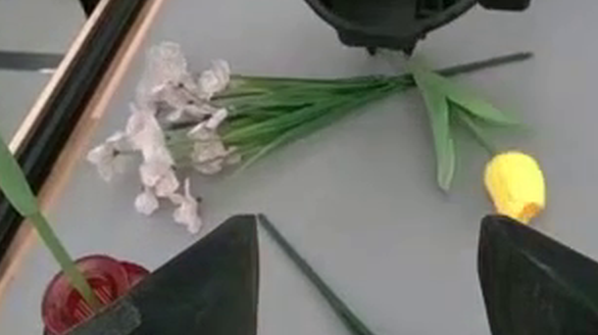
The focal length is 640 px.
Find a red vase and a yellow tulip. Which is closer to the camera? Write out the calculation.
Red vase: pixel (110, 275), depth ≈ 24.5 cm
Yellow tulip: pixel (514, 177), depth ≈ 37.3 cm
Comparison: 24.5 < 37.3
Answer: red vase
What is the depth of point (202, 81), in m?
0.44
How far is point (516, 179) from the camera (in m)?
0.37
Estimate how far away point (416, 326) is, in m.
0.35
